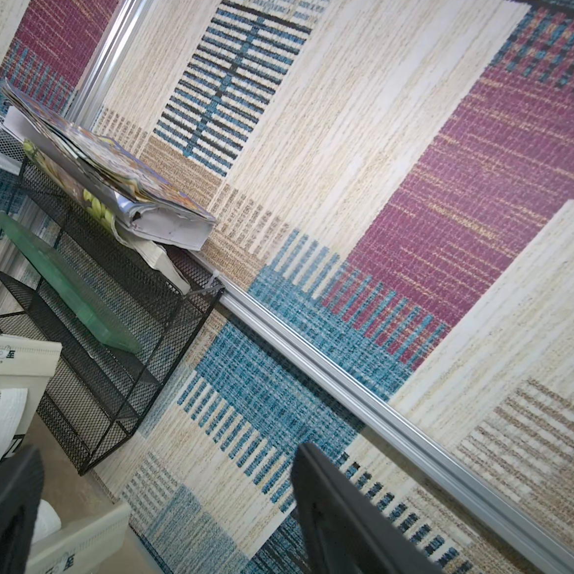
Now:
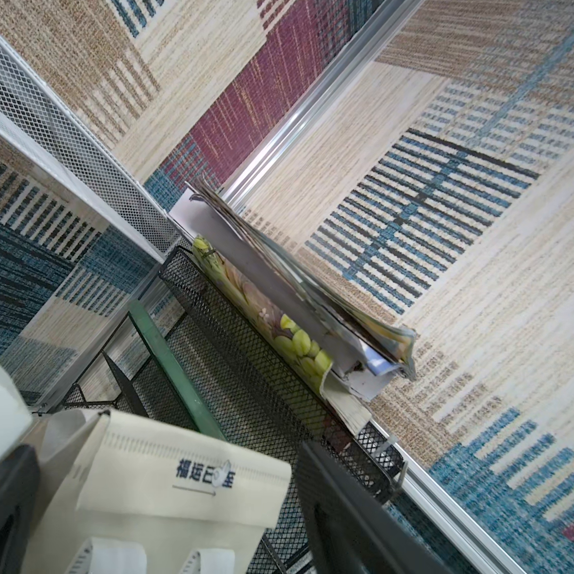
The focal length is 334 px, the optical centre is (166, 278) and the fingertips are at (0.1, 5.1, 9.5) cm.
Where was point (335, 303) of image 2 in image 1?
[95, 167]
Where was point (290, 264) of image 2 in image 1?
[69, 146]
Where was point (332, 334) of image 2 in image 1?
[103, 193]
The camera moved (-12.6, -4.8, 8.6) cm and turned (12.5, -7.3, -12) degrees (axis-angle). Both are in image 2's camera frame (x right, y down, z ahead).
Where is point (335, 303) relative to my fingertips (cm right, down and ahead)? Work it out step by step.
In image 1: (95, 167)
Lens distortion: small
Corrected for the turn = (95, 167) rotated by (-12.5, 7.3, 12) degrees = (156, 237)
Disparity in x = 156 - 335 = -179 px
Pixels from centre = 156 - 166 = -10 px
Depth = (focal length * move right - pixels from centre * move ahead) / disparity = (334 * (-12.6) - (-10) * 8.6) / (-179) = (-4208.4 - (-86)) / (-179) = -4122.4 / (-179) = 23.0 cm
Right of the camera = (x - centre x) * depth / focal length = (335 - 166) * 23.0 / 334 = 11.6 cm
Down from the camera = (y - centre y) * depth / focal length = (303 - 278) * 23.0 / 334 = 1.7 cm
From the fingertips = (right, down, depth) - fingertips = (11.6, 1.7, 23.0) - (0.1, 5.1, 9.5) = (11.5, -3.4, 13.5) cm
Between the fingers? no
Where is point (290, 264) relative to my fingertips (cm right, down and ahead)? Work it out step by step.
In image 1: (69, 146)
Lens distortion: small
Corrected for the turn = (69, 146) rotated by (-12.5, 7.3, 12) degrees = (138, 215)
Disparity in x = 138 - 290 = -152 px
Pixels from centre = 138 - 166 = -28 px
Depth = (focal length * move right - pixels from centre * move ahead) / disparity = (334 * (-12.6) - (-28) * 8.6) / (-152) = (-4208.4 - (-240.8)) / (-152) = -3967.6 / (-152) = 26.1 cm
Right of the camera = (x - centre x) * depth / focal length = (290 - 166) * 26.1 / 334 = 9.7 cm
Down from the camera = (y - centre y) * depth / focal length = (264 - 278) * 26.1 / 334 = -1.1 cm
From the fingertips = (right, down, depth) - fingertips = (9.7, -1.1, 26.1) - (0.1, 5.1, 9.5) = (9.6, -6.2, 16.6) cm
Between the fingers? no
